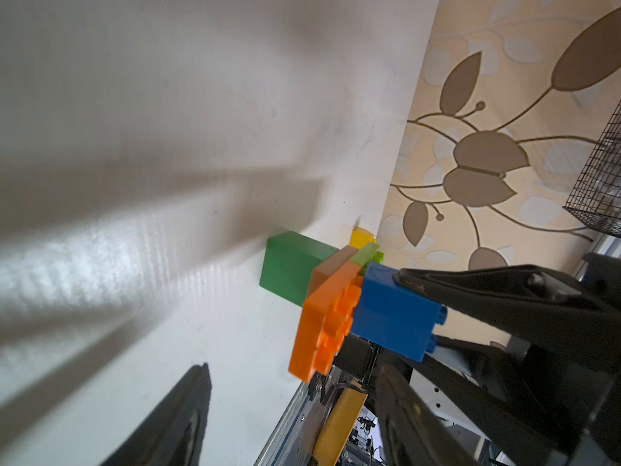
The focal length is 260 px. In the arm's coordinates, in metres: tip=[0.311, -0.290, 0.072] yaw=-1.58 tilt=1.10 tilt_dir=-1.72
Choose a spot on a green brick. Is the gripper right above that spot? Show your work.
Green brick: at (288, 271)
Going straight down, the gripper lands at: (185, 319)
Error right in the picture: about 0.062 m
Error up in the picture: about -0.014 m, after correcting for the viewing angle (in raw pixels, the point is above the landing spot)
Picture right, in the arm's axes = (cos(yaw), sin(yaw)) = (cos(-1.58), sin(-1.58)) = (-0.009, -1.000)
Picture up, in the arm's axes = (-sin(yaw), cos(yaw)) = (1.000, -0.009)
Move = error right * picture right + error up * picture up = 0.062 * (-0.009, -1.000) + (-0.014) * (1.000, -0.009) = (-0.015, -0.062) m
Target = tip + move = (0.311, -0.290) + (-0.015, -0.062) = (0.296, -0.352) m
Length of the move = sqrt((-0.015)^2 + (-0.062)^2) = 0.064 m
Lined up (within 0.02 m)? 0.064 >= 0.02, so no
